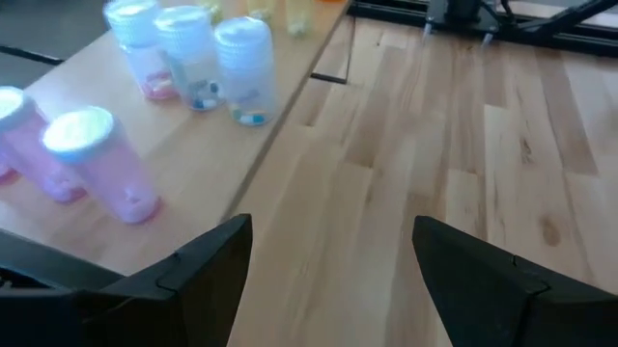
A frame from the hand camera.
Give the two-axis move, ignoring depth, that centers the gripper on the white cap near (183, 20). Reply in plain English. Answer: Just 8.6 cm to the left and 7.9 cm up.
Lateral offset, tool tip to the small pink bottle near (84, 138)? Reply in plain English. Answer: Approximately 10.0 cm to the left.
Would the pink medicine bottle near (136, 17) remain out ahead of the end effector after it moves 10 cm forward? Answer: Yes.
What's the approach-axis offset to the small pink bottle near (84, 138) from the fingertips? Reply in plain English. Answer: About 2.4 cm, forward only.
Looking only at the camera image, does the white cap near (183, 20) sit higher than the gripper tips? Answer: Yes.
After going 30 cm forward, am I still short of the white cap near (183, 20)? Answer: No.
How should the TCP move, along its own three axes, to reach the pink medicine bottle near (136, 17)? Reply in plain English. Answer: In the tool frame, the offset from the fingertips to the pink medicine bottle near (136, 17) is 12.6 cm to the left, 8.4 cm up and 13.1 cm forward.
